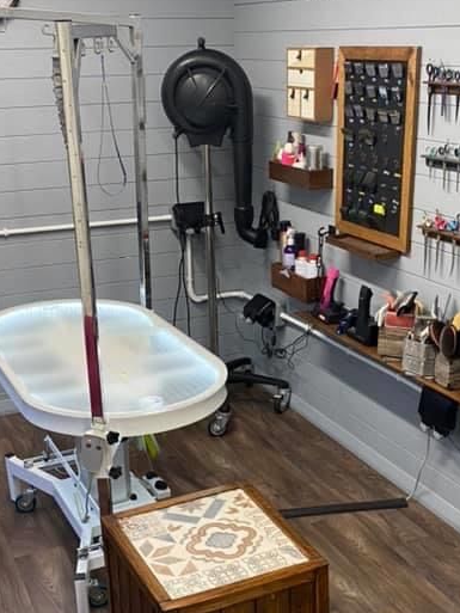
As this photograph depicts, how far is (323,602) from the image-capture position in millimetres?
2341

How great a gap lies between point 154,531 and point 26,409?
2.35 feet

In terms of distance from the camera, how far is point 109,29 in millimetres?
3011

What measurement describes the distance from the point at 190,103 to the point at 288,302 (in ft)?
3.77

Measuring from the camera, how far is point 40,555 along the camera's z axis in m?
3.48

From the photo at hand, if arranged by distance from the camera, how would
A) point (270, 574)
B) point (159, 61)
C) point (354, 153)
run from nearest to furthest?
1. point (270, 574)
2. point (354, 153)
3. point (159, 61)

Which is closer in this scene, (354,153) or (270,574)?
(270,574)

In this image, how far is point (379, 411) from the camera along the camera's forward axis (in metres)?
4.08

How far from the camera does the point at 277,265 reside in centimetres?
461

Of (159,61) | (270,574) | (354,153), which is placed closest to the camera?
(270,574)

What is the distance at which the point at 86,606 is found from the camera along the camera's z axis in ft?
9.73

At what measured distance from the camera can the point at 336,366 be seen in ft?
14.6

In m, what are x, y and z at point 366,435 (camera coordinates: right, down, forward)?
(0.65, 0.62, 4.21)

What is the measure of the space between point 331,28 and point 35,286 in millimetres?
2032

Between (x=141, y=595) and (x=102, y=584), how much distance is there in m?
0.91

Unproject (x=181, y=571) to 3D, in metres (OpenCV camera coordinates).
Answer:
(-0.13, 0.71, 2.34)

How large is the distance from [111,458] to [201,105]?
2161mm

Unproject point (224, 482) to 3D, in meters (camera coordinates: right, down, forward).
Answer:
(-0.03, 0.80, 4.04)

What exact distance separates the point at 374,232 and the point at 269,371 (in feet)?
4.89

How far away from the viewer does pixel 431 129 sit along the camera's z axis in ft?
11.5

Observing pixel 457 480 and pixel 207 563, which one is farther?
pixel 457 480

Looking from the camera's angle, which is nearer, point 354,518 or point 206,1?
point 354,518

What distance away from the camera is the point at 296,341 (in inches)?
189
